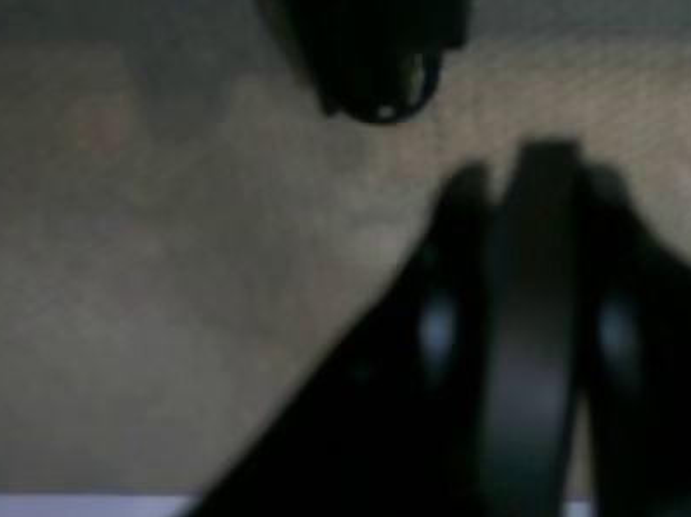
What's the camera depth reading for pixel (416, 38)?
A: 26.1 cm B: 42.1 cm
B
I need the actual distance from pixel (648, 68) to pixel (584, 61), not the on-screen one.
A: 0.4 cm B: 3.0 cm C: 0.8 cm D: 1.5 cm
B
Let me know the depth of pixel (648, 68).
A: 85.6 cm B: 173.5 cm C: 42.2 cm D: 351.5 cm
C
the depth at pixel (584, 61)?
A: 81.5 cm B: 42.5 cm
B
